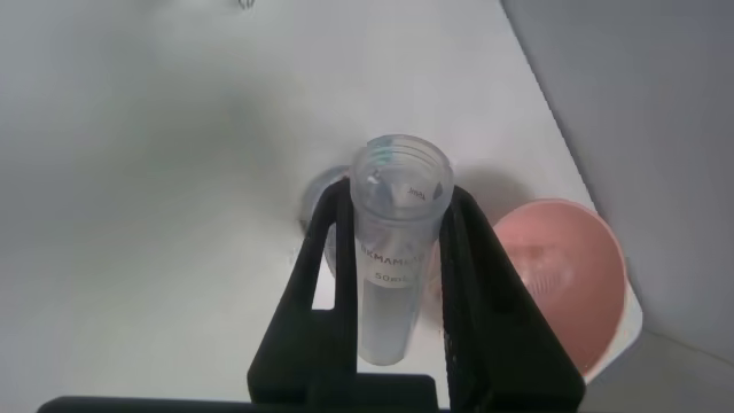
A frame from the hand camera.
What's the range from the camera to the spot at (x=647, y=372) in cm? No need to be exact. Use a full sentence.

The z-distance from the camera to the spot at (x=647, y=372) is 39 cm.

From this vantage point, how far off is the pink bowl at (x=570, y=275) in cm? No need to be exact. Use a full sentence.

From the look of it, the pink bowl at (x=570, y=275) is 32 cm from the camera.

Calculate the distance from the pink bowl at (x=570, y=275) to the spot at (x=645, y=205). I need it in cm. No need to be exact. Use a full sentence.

The spot at (x=645, y=205) lies at a distance from the pink bowl at (x=570, y=275) of about 9 cm.

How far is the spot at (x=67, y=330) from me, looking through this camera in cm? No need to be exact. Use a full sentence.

Relative to the camera, the spot at (x=67, y=330) sits at a depth of 25 cm.

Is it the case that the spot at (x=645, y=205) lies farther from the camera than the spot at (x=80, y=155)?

yes

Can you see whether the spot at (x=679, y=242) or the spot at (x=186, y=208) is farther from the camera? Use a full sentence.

Of the spot at (x=679, y=242) and the spot at (x=186, y=208), the camera is farther from the spot at (x=679, y=242).

